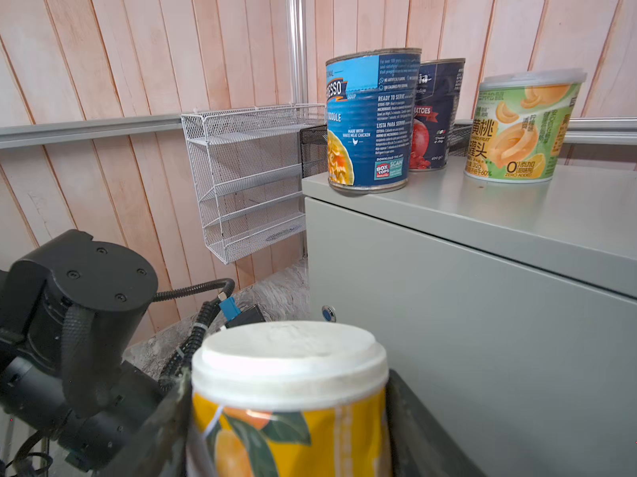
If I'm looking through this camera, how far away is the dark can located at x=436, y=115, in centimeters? Roughly 30.5 cm
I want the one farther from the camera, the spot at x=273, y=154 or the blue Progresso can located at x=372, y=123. The spot at x=273, y=154
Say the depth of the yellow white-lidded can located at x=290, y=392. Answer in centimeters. Roughly 6.4 cm
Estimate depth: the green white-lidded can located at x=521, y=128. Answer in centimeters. Roughly 26.1 cm
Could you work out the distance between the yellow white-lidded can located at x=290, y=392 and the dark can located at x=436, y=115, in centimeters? Roughly 31.8 cm
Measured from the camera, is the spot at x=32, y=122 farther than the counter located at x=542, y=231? Yes
